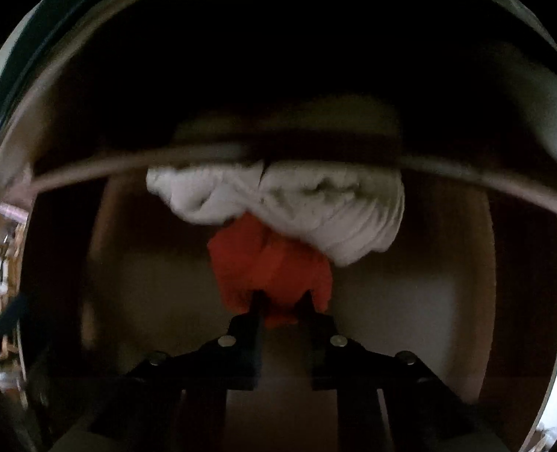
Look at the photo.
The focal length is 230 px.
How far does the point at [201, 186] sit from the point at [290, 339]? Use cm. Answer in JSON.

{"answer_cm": 11.4}

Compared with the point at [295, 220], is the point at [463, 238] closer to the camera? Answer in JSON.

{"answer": false}

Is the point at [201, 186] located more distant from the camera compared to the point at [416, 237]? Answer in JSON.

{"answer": false}

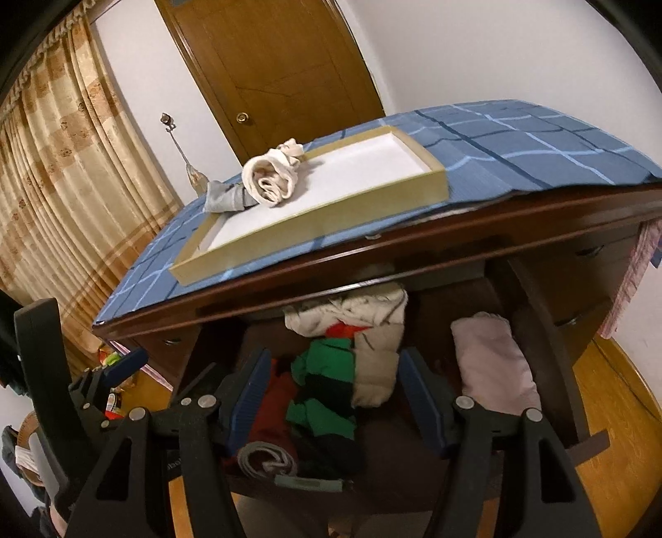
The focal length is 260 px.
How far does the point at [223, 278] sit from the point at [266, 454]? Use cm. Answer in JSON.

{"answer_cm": 16.9}

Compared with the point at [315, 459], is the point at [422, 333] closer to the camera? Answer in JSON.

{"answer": false}

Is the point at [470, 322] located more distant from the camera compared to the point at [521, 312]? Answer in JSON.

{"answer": true}

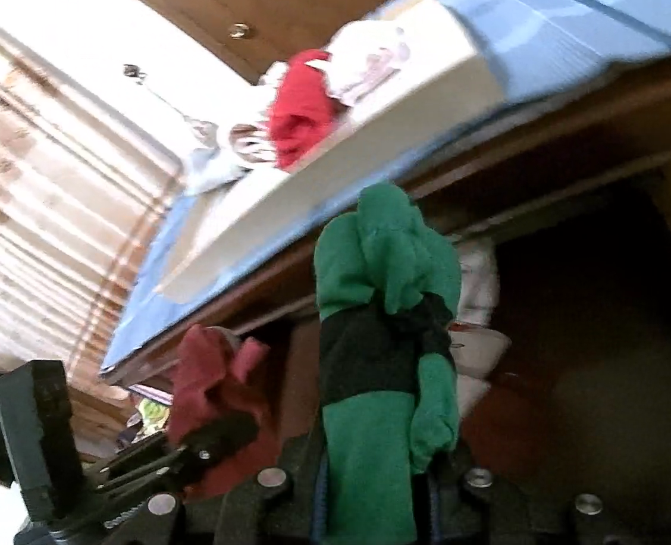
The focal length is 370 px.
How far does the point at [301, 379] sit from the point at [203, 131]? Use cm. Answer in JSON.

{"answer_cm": 128.3}

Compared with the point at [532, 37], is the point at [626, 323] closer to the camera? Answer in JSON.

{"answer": false}

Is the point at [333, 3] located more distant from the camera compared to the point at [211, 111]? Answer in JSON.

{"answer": false}

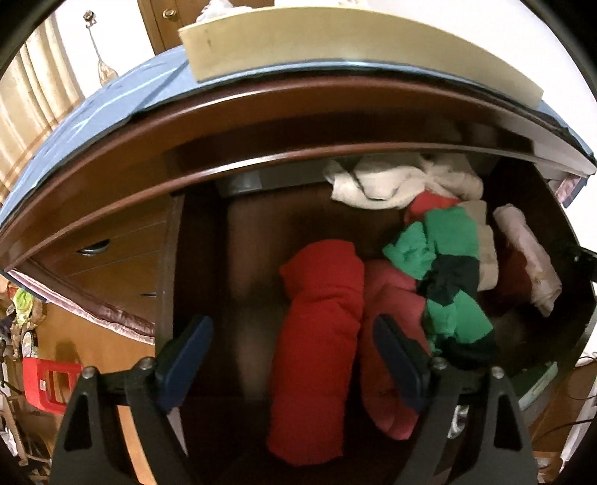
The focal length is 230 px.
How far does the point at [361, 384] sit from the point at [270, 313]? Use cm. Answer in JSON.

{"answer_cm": 9.1}

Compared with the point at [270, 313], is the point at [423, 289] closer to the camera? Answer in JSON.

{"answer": true}

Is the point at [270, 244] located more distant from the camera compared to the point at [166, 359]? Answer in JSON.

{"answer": true}

